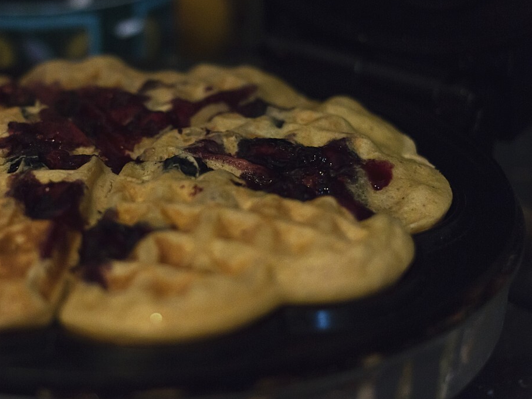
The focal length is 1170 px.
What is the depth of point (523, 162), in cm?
48.7
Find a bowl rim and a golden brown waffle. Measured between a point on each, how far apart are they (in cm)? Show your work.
Bowl rim: at (24, 7), depth ≈ 52.4 cm
Golden brown waffle: at (225, 259), depth ≈ 34.0 cm
Offset across the image ≈ 12.4 cm
Depth offset = 52.4 − 34.0 = 18.4 cm
Total distance = √(offset across the image² + depth offset²) = √(12.4² + 18.4²) = 22.2 cm
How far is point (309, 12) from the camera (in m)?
0.451
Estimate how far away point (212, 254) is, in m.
0.341
